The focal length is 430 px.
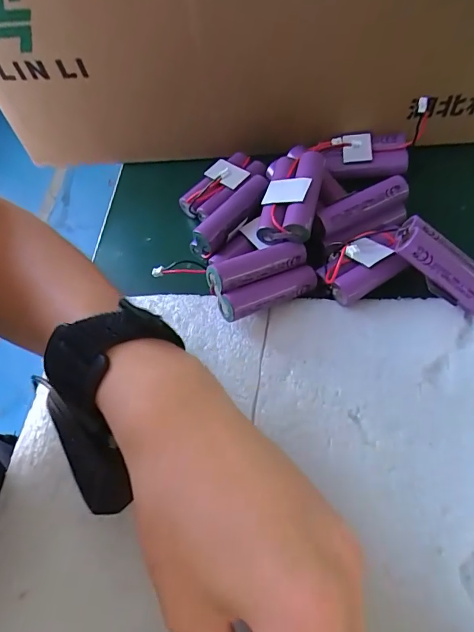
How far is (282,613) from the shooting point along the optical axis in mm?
126

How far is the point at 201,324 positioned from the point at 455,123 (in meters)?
0.25

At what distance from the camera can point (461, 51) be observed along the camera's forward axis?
357mm

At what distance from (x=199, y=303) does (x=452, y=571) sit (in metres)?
0.20

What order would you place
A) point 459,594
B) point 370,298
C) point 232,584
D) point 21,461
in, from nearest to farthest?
point 232,584, point 459,594, point 21,461, point 370,298

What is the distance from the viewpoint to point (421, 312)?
0.855 ft

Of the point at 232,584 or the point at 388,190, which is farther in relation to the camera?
the point at 388,190

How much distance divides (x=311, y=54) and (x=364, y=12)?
1.44 inches

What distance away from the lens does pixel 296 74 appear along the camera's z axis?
0.29 m

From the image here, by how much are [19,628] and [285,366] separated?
0.18 m

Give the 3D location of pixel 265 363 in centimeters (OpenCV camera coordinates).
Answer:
(1.7, 2.8, 25.5)

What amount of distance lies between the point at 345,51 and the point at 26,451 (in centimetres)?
30.3

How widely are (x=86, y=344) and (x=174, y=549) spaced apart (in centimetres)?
8.6

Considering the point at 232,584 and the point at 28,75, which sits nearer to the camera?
the point at 232,584

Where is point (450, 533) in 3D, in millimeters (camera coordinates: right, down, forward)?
(100, 102, 202)

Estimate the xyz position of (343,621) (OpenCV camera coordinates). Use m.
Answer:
(0.032, 0.091, 0.128)

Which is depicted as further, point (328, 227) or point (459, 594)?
point (328, 227)

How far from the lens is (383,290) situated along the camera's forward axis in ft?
0.89

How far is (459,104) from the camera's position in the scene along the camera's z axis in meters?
0.31

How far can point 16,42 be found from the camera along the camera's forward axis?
28.7 cm

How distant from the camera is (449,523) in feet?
0.67

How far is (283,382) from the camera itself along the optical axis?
0.25 metres

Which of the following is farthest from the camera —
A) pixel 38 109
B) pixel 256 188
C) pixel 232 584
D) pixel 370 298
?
pixel 38 109
